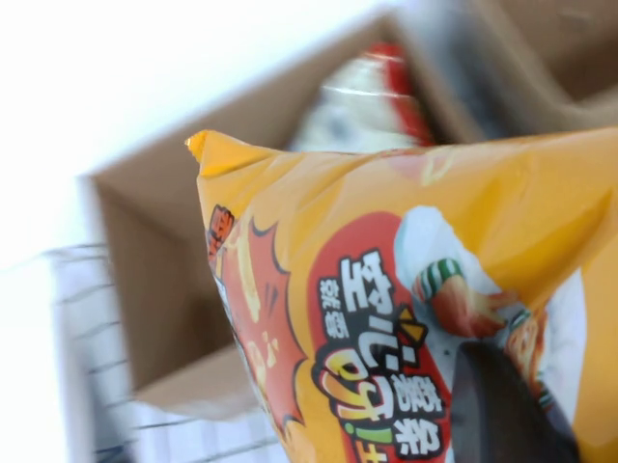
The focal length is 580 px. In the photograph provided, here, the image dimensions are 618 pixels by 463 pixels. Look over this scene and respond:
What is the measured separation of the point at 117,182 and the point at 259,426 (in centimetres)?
25.8

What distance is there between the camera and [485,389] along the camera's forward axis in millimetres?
91

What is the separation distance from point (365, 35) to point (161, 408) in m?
0.34

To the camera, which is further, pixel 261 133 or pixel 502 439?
pixel 261 133

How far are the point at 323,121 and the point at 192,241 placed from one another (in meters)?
0.19

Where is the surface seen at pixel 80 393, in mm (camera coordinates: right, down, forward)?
(-222, 152, 581)

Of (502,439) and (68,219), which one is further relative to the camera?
(68,219)

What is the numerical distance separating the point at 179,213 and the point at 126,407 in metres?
0.20

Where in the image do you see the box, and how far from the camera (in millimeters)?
(146,290), 481 millimeters

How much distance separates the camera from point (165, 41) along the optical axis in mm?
463

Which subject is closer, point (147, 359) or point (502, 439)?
point (502, 439)

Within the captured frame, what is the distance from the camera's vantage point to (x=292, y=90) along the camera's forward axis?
19.70 inches

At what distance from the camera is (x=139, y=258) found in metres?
0.50

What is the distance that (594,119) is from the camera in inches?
14.01

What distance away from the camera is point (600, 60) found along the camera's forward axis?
516 mm

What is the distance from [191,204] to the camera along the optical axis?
22.32 inches

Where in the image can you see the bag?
(386, 251)

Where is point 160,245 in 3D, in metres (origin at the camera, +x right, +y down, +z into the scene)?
(-0.135, 0.006, 0.544)

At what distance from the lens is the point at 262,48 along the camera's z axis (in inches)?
19.13
